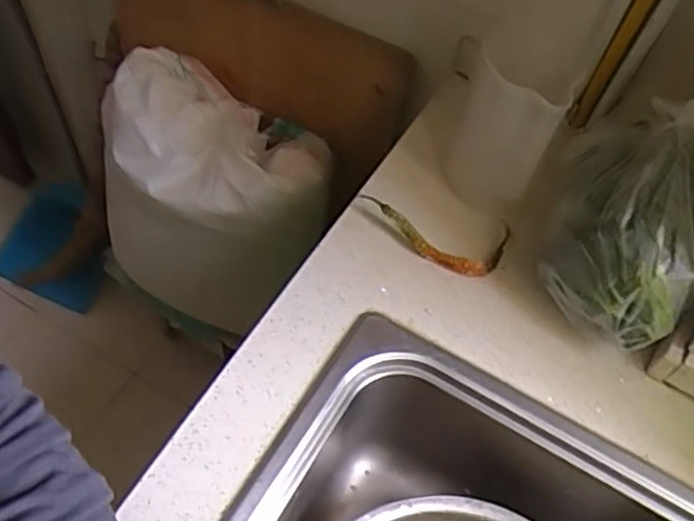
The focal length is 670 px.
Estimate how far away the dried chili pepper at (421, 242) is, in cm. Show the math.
Edge pixels: (358, 198), (511, 231)
True span ≈ 16.4 cm
Span in pixels = √((511 - 358)² + (231 - 198)²) = 157 px
Depth = focal length × true span / span in pixels = 670 × 16.4 / 157 = 70.0 cm
